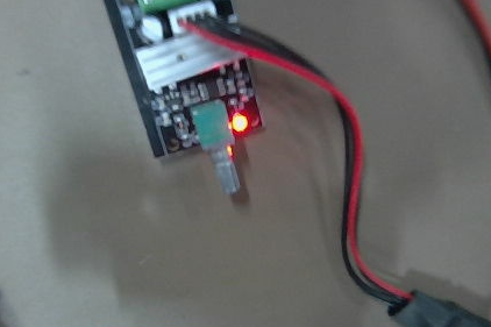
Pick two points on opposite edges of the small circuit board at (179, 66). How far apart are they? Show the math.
Real span ≈ 3.2 cm
Endpoints: (131, 80), (235, 52)
Span in the image = sqrt((235 - 131)^2 + (80 - 52)^2) = 108 px
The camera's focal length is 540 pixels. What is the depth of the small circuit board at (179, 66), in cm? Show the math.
Distance from the camera = focal length * real span / span in the image = 540 * 3.2 / 108 = 16.0 cm
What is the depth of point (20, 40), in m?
0.161
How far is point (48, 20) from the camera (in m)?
0.160
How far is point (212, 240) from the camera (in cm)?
18.0
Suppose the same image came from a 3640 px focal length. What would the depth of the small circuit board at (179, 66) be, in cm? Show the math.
Distance from the camera = focal length * real span / span in the image = 3640 * 3.2 / 108 = 107.9 cm
